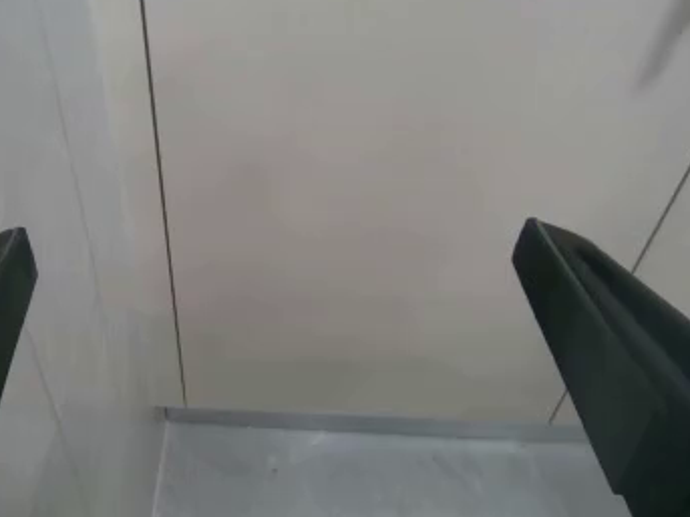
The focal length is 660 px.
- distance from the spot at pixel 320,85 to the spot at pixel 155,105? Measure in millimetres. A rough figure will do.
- 113 mm
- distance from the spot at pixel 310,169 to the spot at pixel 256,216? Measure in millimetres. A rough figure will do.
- 57 mm
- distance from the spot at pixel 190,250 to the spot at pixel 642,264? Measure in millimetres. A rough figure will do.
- 375 mm
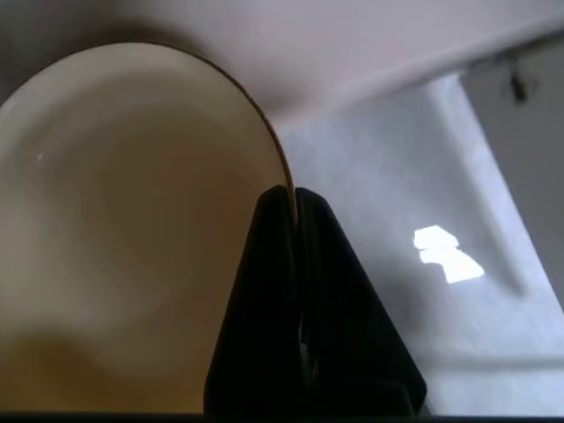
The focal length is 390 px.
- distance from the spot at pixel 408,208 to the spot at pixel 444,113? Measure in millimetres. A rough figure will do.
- 149 mm
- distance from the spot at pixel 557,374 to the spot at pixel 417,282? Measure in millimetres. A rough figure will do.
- 283 mm
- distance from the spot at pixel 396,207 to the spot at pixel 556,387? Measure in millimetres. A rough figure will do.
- 413 mm
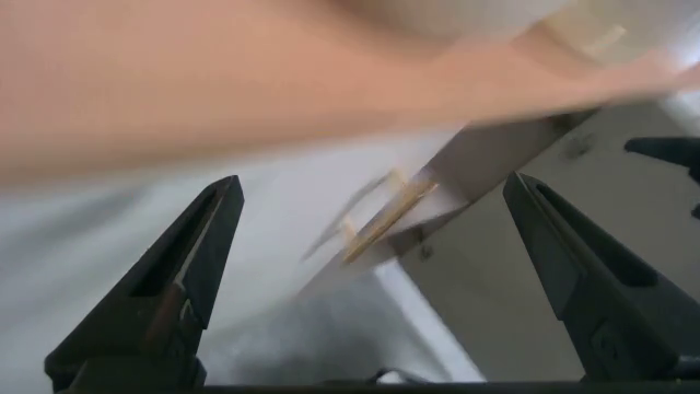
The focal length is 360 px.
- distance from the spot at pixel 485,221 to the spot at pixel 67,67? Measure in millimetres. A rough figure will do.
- 728 mm
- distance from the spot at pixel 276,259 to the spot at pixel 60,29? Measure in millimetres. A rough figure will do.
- 427 mm
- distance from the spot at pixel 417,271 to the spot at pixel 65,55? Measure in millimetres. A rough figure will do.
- 908 mm
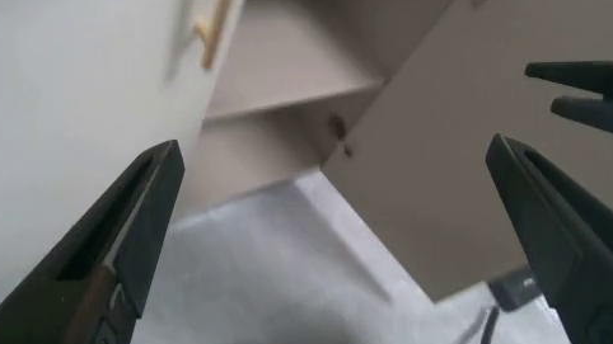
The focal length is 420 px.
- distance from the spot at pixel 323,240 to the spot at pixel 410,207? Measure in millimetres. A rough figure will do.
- 241 mm
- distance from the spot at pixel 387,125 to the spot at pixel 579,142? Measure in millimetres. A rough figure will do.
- 343 mm
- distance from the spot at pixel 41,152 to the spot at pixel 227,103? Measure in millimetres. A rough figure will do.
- 248 mm
